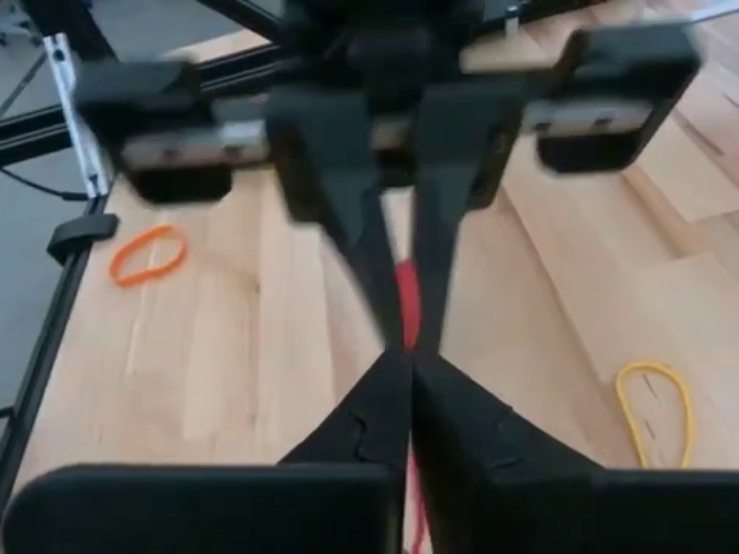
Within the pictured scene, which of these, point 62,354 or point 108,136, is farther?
point 62,354

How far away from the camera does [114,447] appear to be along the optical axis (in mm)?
289

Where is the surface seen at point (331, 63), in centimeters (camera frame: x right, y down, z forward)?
(-1.2, -6.5, 15.3)

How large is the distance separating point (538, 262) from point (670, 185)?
0.110 m

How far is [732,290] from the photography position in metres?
0.273

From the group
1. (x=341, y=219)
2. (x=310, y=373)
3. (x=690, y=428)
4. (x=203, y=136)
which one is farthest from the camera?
(x=310, y=373)

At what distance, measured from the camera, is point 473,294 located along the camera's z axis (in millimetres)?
307

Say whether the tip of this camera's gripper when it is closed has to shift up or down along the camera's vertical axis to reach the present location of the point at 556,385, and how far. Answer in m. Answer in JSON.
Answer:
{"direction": "down", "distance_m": 0.037}

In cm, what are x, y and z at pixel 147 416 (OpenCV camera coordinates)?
(-13.4, 8.4, 29.9)

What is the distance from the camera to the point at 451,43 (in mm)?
156

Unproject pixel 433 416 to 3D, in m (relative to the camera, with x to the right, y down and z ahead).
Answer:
(0.010, 0.022, 0.078)

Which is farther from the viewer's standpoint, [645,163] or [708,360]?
[645,163]

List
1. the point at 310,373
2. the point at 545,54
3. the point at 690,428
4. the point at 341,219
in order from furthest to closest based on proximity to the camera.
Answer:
the point at 545,54 > the point at 310,373 > the point at 690,428 > the point at 341,219

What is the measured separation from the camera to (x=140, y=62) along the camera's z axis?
0.474ft

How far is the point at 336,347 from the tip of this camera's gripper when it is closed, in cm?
19.8

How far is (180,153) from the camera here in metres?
0.163

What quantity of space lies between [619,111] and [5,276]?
193.7cm

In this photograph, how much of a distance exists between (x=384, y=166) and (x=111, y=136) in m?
0.086

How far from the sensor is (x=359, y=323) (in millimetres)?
310

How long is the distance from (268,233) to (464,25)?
25.5 centimetres

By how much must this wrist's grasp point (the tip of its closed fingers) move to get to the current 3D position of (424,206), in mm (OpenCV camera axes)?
(5, -39, 30)

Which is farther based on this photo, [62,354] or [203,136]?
[62,354]

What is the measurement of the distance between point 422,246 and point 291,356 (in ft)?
0.622

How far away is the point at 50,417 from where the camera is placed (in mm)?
313

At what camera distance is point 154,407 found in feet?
0.990

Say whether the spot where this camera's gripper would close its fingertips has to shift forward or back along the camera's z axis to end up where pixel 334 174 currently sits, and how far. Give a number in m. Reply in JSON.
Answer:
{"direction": "forward", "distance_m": 0.031}

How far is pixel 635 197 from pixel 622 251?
0.166 ft
